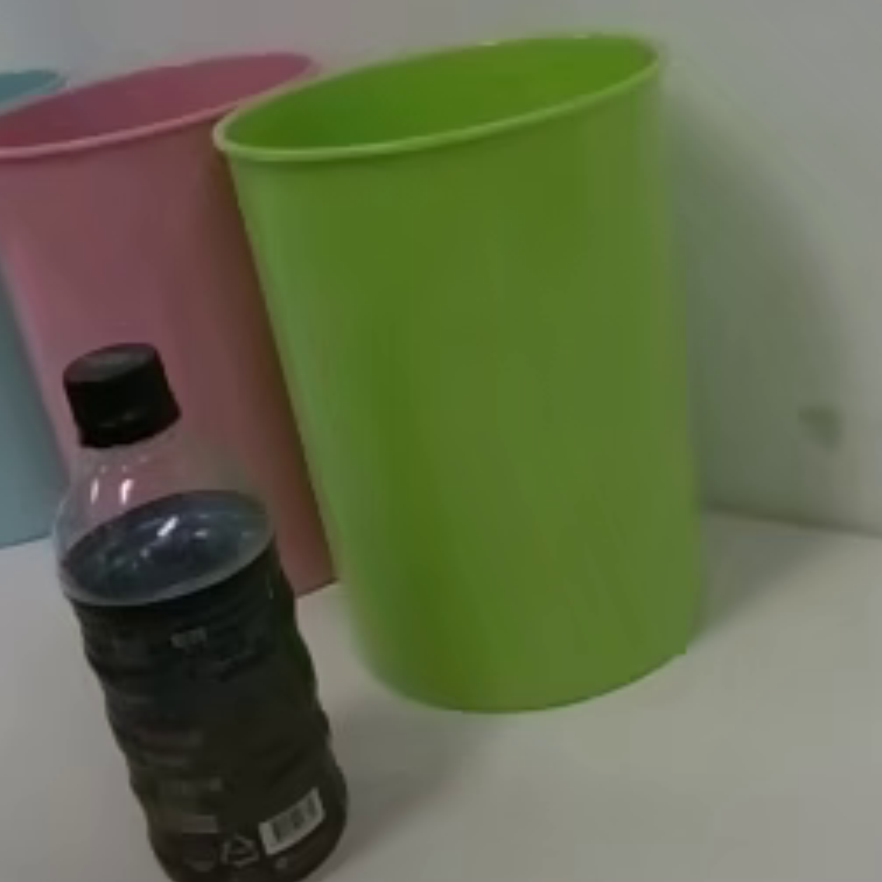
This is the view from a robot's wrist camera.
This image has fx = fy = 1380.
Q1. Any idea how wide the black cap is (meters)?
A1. It measures about 0.029 m.

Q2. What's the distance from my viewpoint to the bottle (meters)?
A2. That's 0.408 m.

